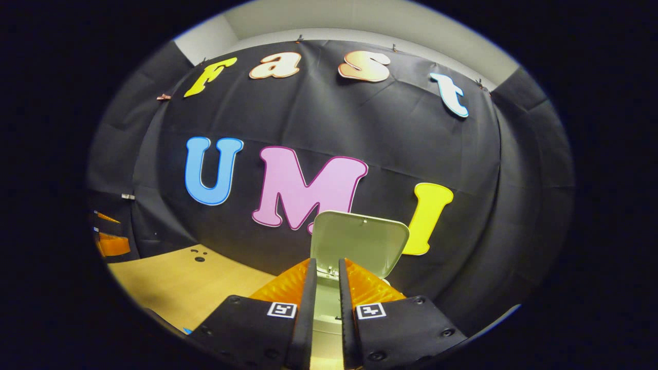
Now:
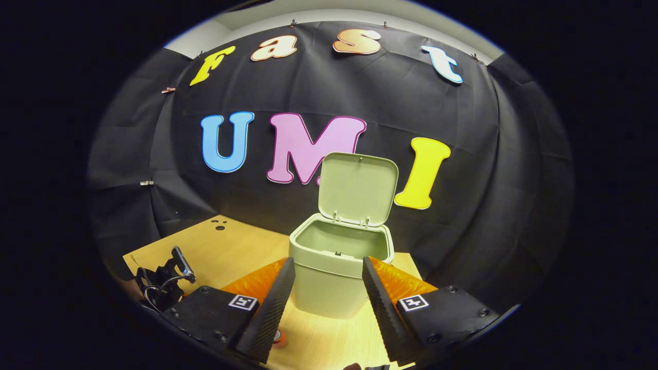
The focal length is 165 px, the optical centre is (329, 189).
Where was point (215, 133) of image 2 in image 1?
[200, 159]
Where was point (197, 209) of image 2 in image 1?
[176, 234]
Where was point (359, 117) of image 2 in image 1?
[360, 158]
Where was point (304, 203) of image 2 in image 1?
[292, 248]
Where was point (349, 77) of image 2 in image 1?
[353, 109]
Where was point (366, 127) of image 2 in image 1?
[368, 170]
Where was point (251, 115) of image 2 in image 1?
[240, 144]
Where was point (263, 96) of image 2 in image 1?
[256, 122]
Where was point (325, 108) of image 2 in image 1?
[323, 144]
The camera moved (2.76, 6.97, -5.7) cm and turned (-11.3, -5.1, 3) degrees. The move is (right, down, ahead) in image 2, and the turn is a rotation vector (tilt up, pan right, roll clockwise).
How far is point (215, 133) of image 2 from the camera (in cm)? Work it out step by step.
Same point in image 1: (200, 159)
Lens distortion: too large to triangulate
Estimated depth ≈ 58.0 cm
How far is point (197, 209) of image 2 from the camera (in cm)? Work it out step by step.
Same point in image 1: (176, 234)
Lens distortion: too large to triangulate
Estimated depth ≈ 75.9 cm
